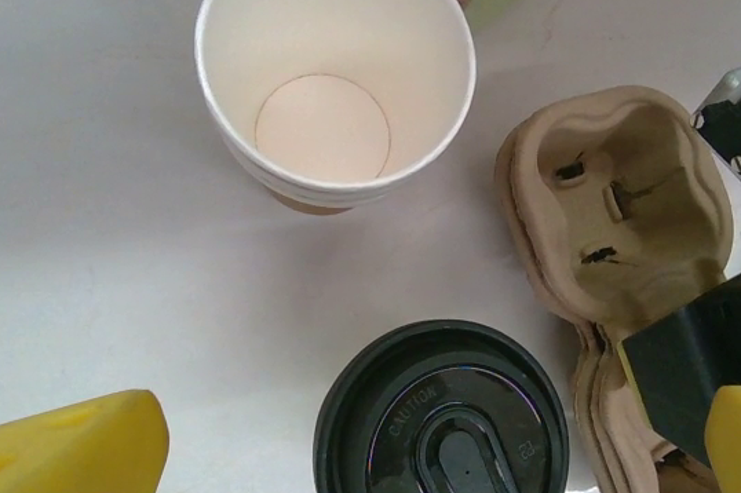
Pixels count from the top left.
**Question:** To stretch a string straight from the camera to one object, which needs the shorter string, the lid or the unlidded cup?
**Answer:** The lid.

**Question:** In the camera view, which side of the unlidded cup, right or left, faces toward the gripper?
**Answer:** Right.

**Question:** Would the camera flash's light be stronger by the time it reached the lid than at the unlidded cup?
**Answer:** Yes.

